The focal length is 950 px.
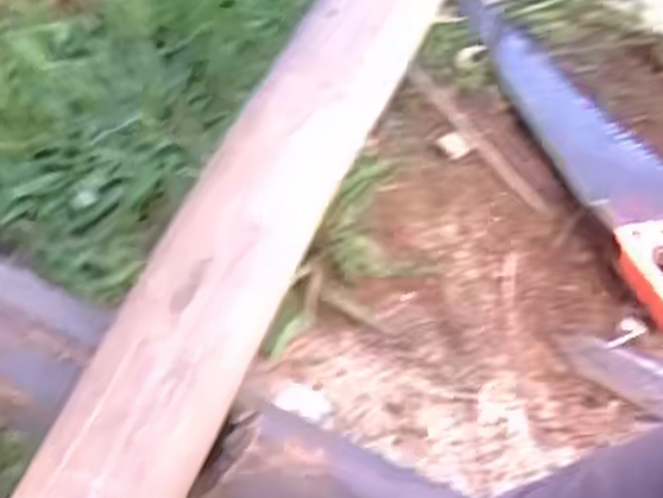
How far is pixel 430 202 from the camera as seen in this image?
3.013ft

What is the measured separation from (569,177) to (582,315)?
6.19 inches

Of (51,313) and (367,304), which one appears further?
(367,304)

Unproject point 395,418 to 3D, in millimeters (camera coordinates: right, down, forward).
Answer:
(51, 138, 771)

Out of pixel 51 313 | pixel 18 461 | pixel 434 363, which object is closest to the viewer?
pixel 51 313

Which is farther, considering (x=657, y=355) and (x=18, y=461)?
(x=657, y=355)

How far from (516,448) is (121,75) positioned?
49.8cm

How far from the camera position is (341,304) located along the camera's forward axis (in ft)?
2.75

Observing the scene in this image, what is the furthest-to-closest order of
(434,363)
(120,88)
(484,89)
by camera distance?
(484,89)
(120,88)
(434,363)

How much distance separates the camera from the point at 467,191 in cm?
94.0

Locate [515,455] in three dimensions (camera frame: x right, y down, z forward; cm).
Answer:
(14.2, 16.3, 75.7)

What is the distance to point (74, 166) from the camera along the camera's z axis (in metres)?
0.85

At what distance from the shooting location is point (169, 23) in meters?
0.97

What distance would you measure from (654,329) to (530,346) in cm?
10.5

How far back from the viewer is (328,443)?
583 mm

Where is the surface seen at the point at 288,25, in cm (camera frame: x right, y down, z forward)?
(-4.7, -22.4, 99.9)

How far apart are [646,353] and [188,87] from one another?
0.47 metres

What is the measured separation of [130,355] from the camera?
1.692ft

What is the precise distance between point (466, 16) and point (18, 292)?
642 mm

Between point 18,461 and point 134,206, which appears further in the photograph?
point 134,206

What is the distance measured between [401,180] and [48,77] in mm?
340

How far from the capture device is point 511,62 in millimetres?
1057

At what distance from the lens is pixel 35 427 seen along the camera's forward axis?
1.962 ft
